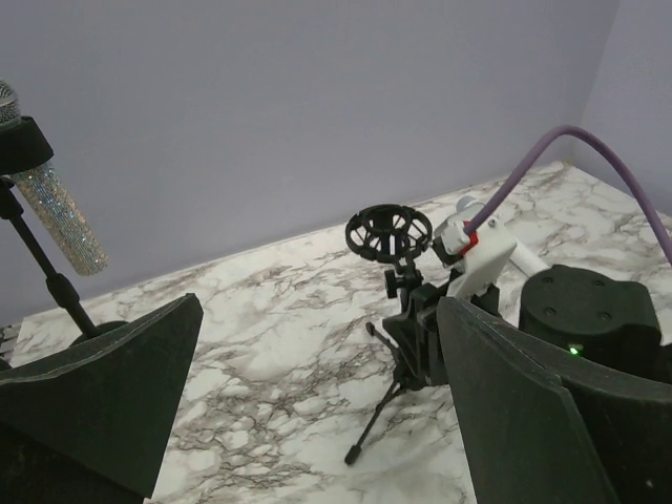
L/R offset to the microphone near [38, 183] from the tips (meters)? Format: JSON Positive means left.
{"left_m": 0.306}

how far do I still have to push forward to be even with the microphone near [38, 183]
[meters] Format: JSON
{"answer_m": 0.249}

